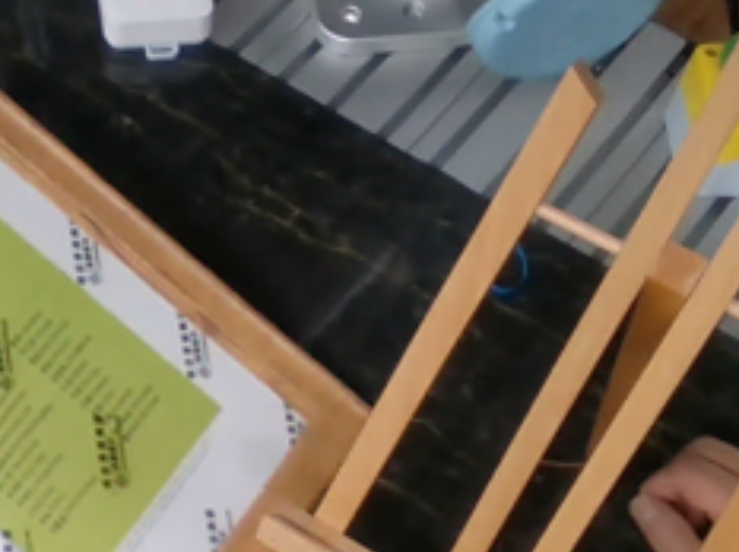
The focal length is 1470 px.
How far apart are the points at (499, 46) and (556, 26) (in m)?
0.035
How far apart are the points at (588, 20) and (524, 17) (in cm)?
4.8
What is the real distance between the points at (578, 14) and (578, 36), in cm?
2.5
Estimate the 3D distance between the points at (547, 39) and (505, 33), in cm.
3.3
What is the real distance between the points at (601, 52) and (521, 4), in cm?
9.3
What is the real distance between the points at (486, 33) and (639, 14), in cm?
9.4
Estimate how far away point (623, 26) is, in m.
0.884
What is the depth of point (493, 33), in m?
0.863
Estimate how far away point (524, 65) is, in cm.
89.5
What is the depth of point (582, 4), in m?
0.851
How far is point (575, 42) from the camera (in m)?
0.887
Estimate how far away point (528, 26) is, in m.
0.857
